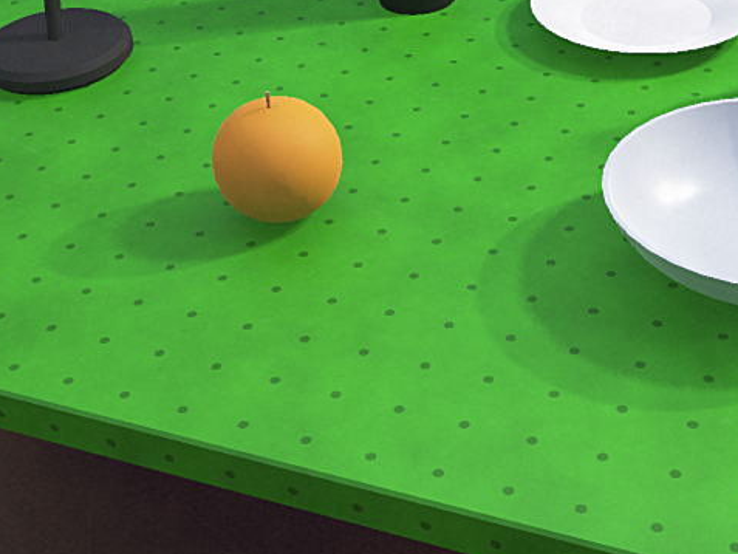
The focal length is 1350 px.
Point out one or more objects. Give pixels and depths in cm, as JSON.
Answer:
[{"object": "plate", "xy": [647, 2], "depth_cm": 99.8}]

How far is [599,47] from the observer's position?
91.9 cm

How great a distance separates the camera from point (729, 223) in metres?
0.766

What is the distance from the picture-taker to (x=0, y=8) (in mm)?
1092

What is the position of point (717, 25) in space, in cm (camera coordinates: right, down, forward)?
(24.9, -18.0, 95.2)

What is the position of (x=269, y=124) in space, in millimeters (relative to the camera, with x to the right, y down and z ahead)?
(-57, -87, 770)

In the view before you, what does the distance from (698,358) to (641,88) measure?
0.279m

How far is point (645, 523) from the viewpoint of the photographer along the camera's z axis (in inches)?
23.53

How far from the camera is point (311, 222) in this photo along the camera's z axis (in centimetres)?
81.0

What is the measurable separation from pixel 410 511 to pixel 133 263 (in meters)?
0.254

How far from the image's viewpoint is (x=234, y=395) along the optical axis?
0.691 metres

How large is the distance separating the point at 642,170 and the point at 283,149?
207 mm

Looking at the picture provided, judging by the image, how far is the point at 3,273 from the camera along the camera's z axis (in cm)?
79.5

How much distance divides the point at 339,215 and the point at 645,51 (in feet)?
0.836

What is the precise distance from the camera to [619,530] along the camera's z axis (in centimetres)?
59.6
